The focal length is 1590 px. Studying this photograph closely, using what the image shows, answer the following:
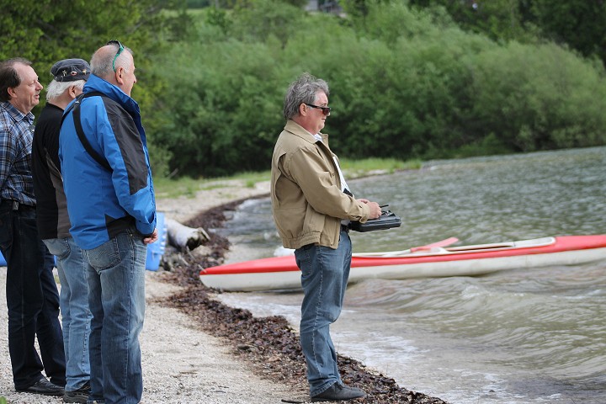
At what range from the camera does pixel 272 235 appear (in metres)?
31.8

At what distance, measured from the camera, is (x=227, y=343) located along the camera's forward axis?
45.3 ft

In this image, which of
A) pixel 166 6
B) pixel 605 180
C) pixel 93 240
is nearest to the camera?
pixel 93 240

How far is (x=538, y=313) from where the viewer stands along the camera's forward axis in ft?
53.7

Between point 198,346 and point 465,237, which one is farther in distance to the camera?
point 465,237

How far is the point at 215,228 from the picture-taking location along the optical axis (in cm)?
3362

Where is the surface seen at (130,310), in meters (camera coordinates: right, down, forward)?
(-0.85, 0.53, 7.84)

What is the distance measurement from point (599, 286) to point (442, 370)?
6850 millimetres

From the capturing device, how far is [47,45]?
124 feet

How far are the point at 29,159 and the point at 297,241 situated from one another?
1.64 meters

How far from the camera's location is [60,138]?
7.92 meters

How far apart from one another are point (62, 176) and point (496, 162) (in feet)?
210

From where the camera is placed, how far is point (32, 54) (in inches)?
1414

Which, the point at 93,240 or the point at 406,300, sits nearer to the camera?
the point at 93,240

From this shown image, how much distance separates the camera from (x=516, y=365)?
12898 mm

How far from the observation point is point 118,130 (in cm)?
748

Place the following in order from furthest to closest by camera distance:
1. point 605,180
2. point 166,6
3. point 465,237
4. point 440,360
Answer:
1. point 166,6
2. point 605,180
3. point 465,237
4. point 440,360

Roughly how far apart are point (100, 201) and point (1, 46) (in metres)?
28.0

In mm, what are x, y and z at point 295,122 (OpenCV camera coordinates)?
(-46, -461, 9219)

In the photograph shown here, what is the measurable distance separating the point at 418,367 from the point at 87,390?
474 centimetres

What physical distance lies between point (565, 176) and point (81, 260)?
44850mm

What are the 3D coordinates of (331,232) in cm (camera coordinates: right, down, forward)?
(16, 17, 898)

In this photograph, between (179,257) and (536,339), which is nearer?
(536,339)
